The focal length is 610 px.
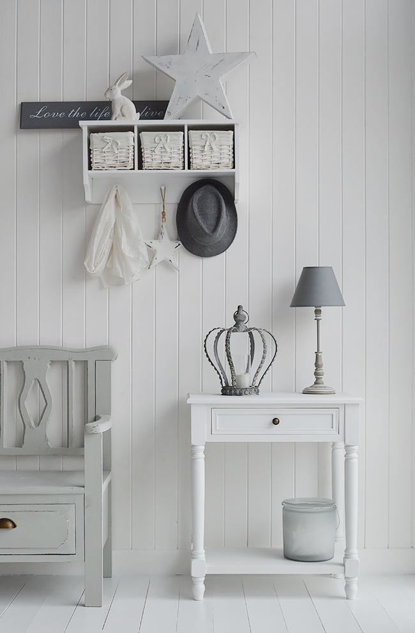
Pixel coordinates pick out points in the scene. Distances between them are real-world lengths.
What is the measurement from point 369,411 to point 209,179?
1.19 metres

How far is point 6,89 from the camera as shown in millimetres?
2635

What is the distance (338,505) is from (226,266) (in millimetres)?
1091

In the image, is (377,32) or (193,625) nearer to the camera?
(193,625)

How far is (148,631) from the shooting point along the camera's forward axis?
200cm

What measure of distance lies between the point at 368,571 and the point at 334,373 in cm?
83

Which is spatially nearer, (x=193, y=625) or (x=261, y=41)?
(x=193, y=625)

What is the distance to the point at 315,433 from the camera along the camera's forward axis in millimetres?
2262

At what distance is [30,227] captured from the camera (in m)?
2.63

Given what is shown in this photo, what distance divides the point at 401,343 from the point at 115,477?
1.34 meters

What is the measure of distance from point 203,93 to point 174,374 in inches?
45.5

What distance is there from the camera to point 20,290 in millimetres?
2621

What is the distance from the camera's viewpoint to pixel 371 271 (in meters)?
2.62

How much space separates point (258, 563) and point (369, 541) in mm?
590

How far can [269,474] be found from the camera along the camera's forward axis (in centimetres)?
259

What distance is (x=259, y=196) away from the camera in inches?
103

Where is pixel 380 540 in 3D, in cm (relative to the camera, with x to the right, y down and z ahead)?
(73, 94, 259)

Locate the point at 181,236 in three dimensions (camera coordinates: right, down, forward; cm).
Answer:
(-11, -34, 259)

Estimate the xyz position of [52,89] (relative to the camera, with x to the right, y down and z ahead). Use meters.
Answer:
(-0.66, -0.97, 2.63)

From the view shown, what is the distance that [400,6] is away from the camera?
2.64 metres

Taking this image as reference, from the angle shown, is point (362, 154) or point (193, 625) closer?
point (193, 625)
